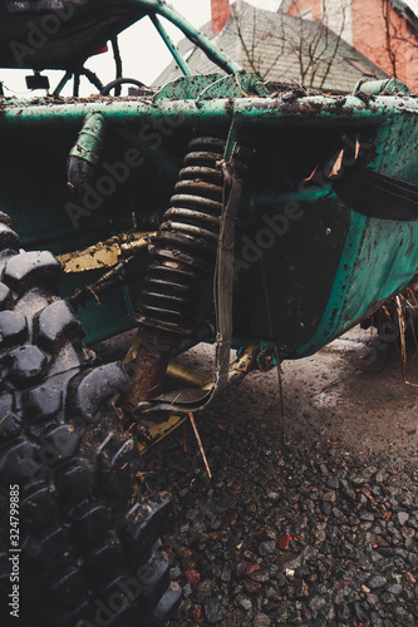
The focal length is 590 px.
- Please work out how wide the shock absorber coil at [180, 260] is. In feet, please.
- About 0.4 feet
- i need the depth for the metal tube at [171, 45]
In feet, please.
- About 5.6 feet
